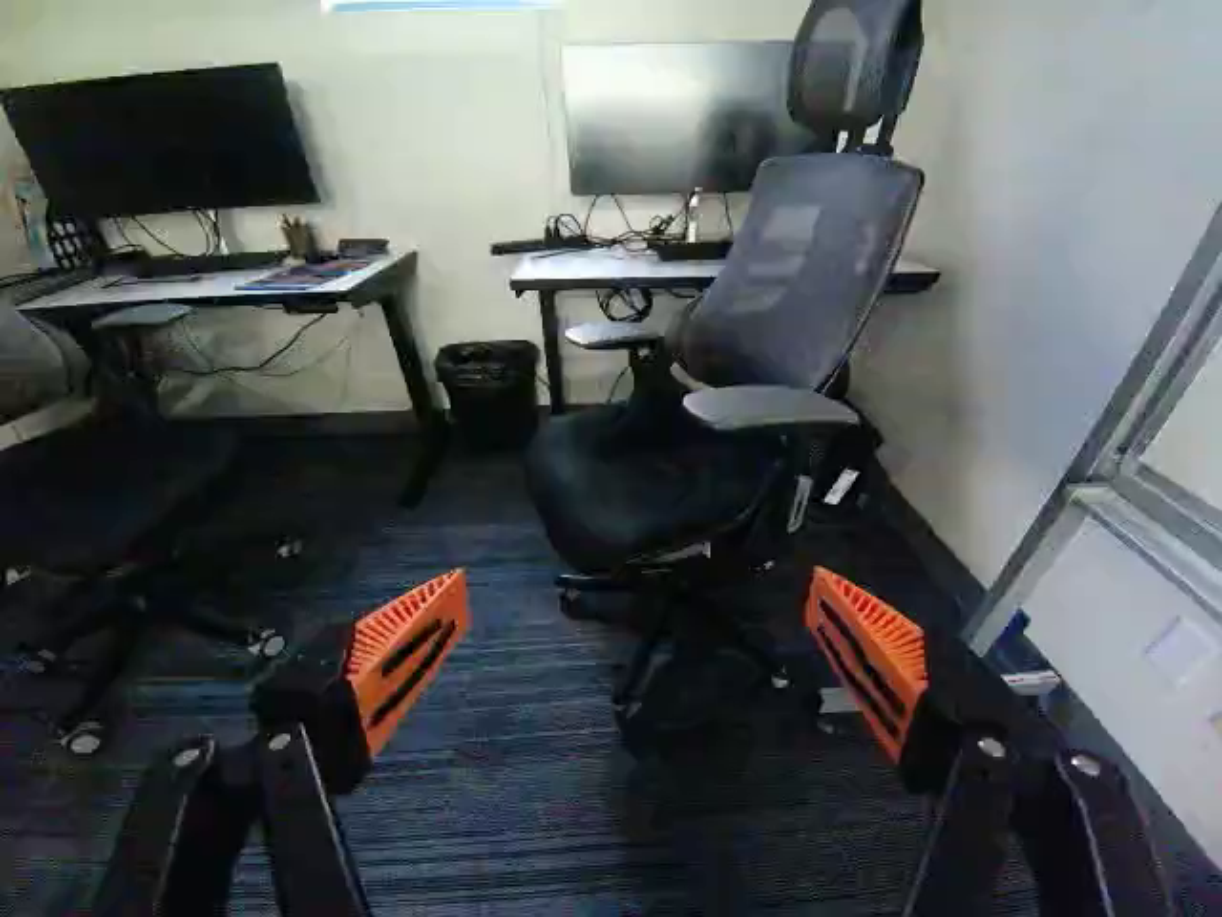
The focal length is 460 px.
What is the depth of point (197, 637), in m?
1.186
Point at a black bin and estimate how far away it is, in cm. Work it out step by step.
Position in the image: (485, 377)
Opposite edges: (486, 342), (486, 449)
Apparent size = 449 - 342 = 107 px
Actual size ~ 43.1 cm
Depth = focal length * actual size / apparent size = 460 * 43.1 / 107 = 185.3 cm
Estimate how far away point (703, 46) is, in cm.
126.8
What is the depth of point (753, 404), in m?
0.576
